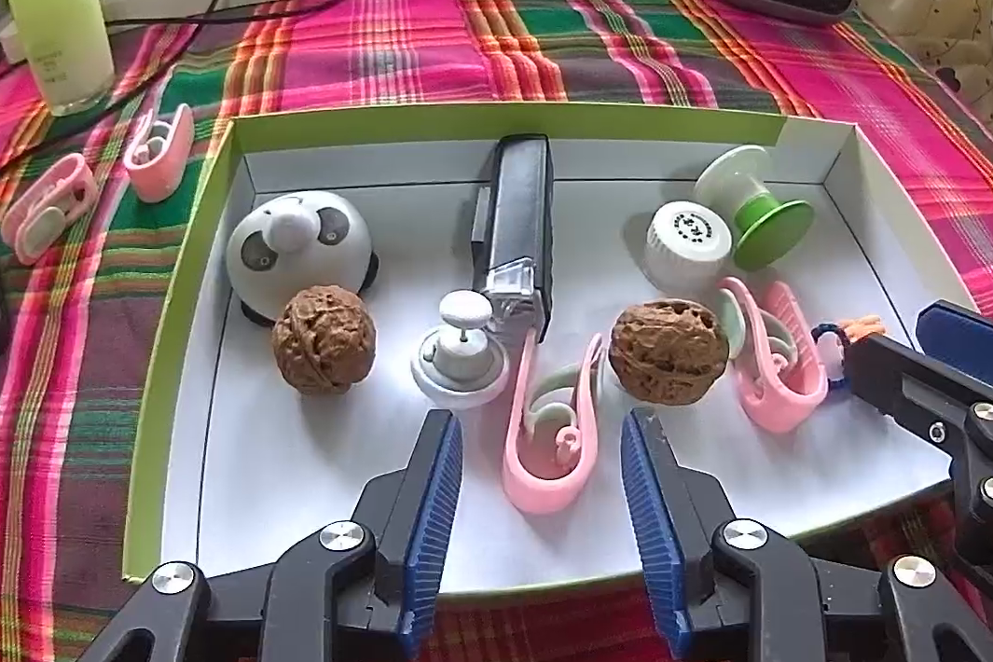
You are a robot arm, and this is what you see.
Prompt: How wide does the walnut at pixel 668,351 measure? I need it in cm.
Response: 3.3

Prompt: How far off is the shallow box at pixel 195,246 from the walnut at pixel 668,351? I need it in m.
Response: 0.132

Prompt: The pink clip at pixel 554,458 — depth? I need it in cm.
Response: 13.7

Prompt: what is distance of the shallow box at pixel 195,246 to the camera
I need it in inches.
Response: 5.5

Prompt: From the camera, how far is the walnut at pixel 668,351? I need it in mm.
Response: 144

